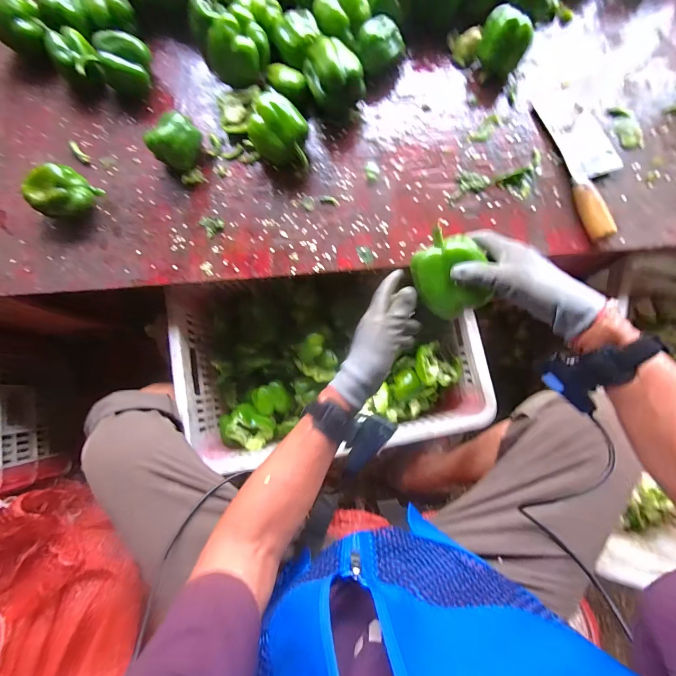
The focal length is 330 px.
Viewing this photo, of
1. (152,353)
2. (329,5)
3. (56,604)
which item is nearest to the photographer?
(329,5)

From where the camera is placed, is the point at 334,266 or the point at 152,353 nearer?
the point at 334,266

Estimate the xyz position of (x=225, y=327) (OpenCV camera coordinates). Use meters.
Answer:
(-0.226, -0.022, 0.661)

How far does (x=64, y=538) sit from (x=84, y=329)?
0.488m

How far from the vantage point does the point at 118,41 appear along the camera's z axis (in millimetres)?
518

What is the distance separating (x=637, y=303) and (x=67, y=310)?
4.223 feet

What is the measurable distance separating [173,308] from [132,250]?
0.364 feet

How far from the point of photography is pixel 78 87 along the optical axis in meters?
0.566

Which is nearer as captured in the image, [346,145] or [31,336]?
[346,145]

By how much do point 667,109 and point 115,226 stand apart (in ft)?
2.970

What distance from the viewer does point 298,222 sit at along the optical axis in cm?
52.0

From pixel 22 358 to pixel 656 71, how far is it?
1.340 meters

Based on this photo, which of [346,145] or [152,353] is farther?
[152,353]

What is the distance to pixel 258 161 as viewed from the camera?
0.549 metres

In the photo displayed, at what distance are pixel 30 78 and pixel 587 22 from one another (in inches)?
37.73

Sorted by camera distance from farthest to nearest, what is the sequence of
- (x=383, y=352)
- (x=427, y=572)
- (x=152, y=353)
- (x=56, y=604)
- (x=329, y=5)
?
1. (x=152, y=353)
2. (x=56, y=604)
3. (x=329, y=5)
4. (x=383, y=352)
5. (x=427, y=572)

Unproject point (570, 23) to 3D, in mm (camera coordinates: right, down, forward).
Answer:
(395, -535, 560)

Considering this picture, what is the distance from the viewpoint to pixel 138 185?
544 millimetres

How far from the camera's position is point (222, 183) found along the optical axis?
537 mm

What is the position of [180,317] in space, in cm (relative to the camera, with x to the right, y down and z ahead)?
(-28.6, -3.7, 59.7)

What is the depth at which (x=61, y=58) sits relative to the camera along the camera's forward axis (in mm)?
524

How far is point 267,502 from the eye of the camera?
0.329 meters

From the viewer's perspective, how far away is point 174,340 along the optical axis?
56.4cm
